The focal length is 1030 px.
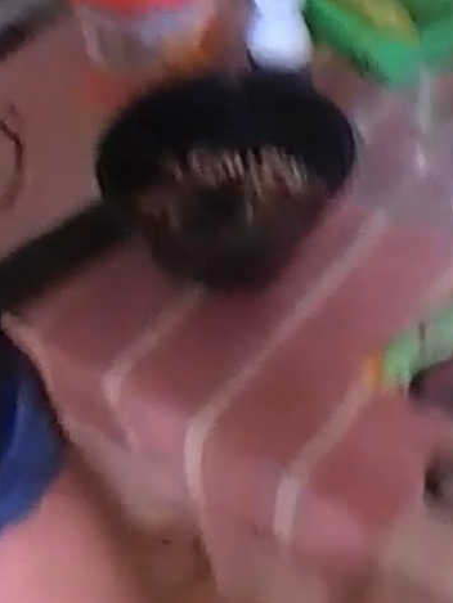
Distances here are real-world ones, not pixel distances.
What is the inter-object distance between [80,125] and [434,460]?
41.1 cm

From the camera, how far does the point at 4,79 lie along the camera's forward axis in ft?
2.768

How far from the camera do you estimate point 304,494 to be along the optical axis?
60.4cm

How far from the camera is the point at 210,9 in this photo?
761 mm

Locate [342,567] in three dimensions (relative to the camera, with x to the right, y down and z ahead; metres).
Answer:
(0.070, 0.155, 0.628)

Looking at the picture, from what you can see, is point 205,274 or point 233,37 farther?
point 233,37

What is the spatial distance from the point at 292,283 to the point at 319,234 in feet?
0.136

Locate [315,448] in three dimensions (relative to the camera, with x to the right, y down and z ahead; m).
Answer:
(0.053, 0.085, 0.614)

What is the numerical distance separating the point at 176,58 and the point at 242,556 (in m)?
0.364

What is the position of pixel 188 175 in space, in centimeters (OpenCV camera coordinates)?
(-2.7, -8.9, 73.0)

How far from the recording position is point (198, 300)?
26.68 inches

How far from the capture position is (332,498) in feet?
1.947

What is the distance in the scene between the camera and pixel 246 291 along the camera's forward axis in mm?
672

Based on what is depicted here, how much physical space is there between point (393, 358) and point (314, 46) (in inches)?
11.46

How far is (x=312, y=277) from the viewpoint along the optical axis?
670mm

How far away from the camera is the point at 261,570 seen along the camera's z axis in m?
0.681

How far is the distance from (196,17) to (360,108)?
0.467 ft

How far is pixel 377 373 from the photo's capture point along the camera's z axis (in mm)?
632

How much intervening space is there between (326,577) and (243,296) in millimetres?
179
